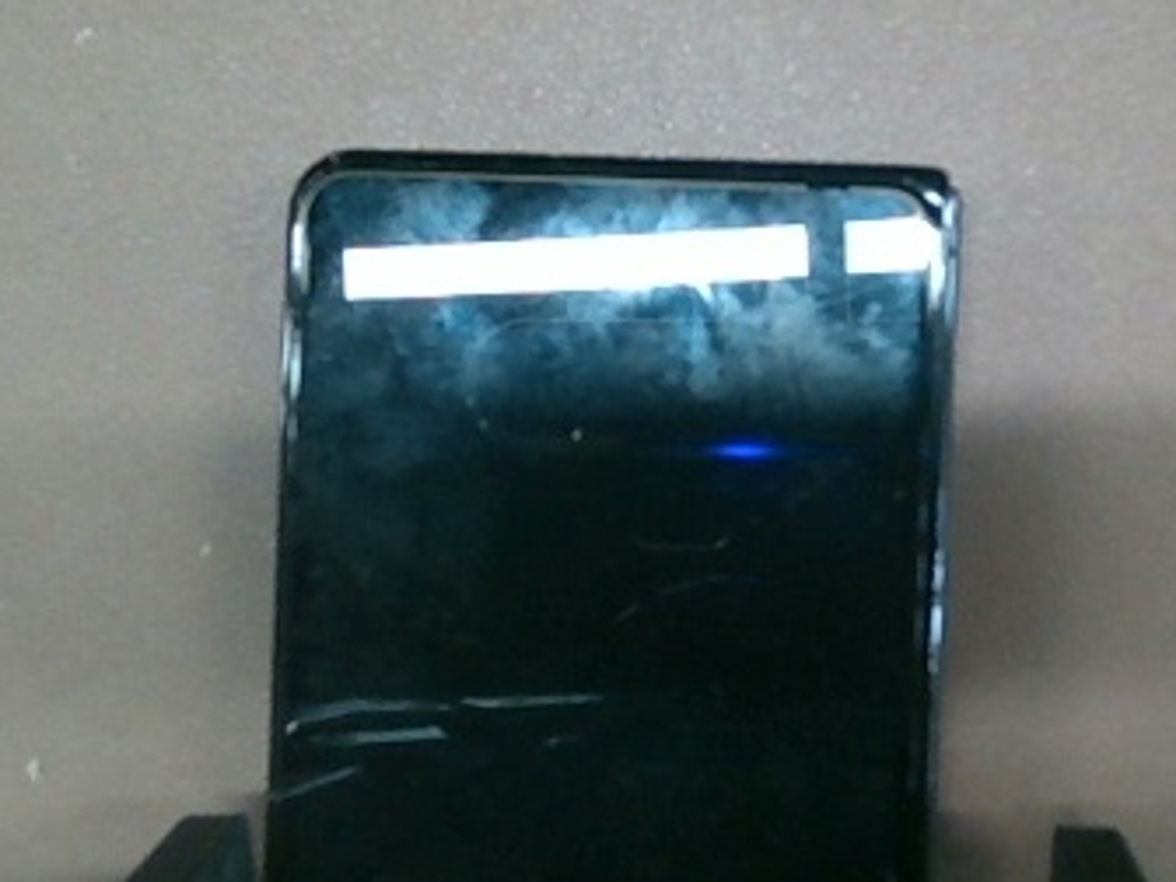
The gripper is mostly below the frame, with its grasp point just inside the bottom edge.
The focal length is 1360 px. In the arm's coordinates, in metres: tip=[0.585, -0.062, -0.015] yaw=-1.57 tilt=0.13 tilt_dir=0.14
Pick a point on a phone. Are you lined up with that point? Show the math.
Phone: pixel (610, 666)
Going straight down, the gripper lands at: (665, 858)
Offset right in the picture ≈ -0.003 m
Offset up in the picture ≈ 0.029 m
Picture right, in the arm's axes = (cos(yaw), sin(yaw)) = (cos(-1.57), sin(-1.57)) = (0.001, -1.000)
Picture up, in the arm's axes = (-sin(yaw), cos(yaw)) = (1.000, 0.001)
Move = offset right × picture right + offset up × picture up = -0.003 × (0.001, -1.000) + 0.029 × (1.000, 0.001) = (0.029, 0.003) m
New position = tip + move = (0.585, -0.062) + (0.029, 0.003) = (0.614, -0.059) m
Length of the move = √(0.029² + 0.003²) = 0.029 m
Lined up (within 0.02 m)? 0.029 ≥ 0.02, so no
